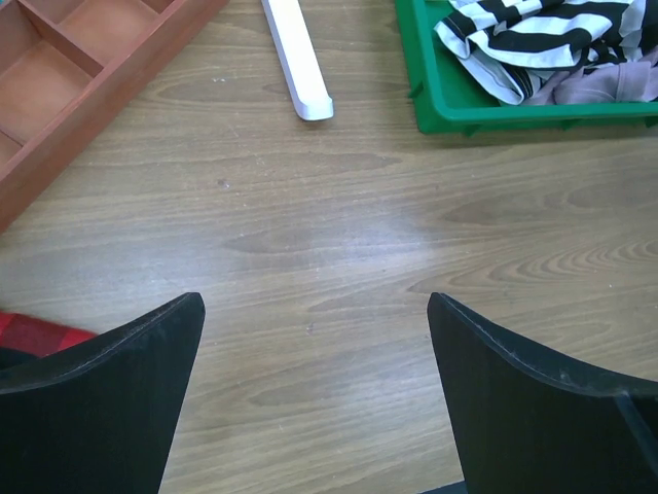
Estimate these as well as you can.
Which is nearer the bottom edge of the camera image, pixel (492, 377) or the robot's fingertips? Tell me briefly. Pixel (492, 377) is nearer the bottom of the camera image than the robot's fingertips.
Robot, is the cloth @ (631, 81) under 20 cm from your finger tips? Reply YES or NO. NO
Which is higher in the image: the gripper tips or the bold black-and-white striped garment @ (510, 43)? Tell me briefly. In the image, the bold black-and-white striped garment @ (510, 43) appears higher than the gripper tips.
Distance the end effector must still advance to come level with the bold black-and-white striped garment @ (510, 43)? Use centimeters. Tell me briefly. Looks like 32 cm.
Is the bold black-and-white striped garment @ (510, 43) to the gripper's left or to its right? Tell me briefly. Hmm, right.
